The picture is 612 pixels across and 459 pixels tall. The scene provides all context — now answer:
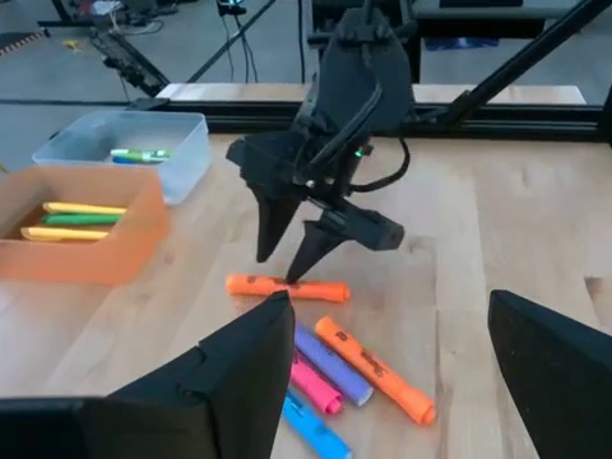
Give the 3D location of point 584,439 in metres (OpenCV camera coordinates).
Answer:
(0.047, 0.036, 0.064)

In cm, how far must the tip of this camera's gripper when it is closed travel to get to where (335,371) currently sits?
23.4

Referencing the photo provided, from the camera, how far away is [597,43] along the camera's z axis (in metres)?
2.614

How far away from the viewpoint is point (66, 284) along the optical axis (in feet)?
1.514

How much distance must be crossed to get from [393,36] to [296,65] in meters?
2.812

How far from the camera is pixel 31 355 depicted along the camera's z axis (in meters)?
0.401

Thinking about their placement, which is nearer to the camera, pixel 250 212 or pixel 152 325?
pixel 152 325

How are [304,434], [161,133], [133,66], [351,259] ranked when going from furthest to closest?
[133,66] → [161,133] → [351,259] → [304,434]

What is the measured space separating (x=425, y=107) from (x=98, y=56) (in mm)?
3759

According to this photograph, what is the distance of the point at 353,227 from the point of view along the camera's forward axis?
0.327m

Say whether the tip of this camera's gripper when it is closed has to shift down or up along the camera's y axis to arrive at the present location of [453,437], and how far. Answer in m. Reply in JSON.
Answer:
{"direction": "down", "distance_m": 0.132}

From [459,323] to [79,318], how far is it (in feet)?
1.195

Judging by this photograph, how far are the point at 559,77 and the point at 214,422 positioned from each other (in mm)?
2915

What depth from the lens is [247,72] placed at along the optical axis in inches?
114.90

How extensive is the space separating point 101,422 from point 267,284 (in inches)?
14.36

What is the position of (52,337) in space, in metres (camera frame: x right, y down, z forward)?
(-0.237, 0.102, 0.413)

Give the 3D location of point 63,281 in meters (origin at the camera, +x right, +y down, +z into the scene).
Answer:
(-0.255, 0.055, 0.463)

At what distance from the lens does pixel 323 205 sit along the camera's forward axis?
353mm

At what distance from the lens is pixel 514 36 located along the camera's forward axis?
0.775 m

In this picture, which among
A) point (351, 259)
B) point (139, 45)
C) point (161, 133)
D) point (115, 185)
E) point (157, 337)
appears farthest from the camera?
point (139, 45)

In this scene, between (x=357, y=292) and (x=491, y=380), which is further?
(x=357, y=292)

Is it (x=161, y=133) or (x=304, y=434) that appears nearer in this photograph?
(x=304, y=434)

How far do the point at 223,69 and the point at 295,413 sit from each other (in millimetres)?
3117

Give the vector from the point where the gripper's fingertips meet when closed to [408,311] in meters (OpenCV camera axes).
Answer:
(0.073, 0.056, 0.265)

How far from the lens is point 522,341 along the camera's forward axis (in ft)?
0.276

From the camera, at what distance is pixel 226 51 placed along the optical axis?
3202mm

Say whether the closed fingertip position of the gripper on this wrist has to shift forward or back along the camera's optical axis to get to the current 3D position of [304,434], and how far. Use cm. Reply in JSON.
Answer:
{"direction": "forward", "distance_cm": 19.3}
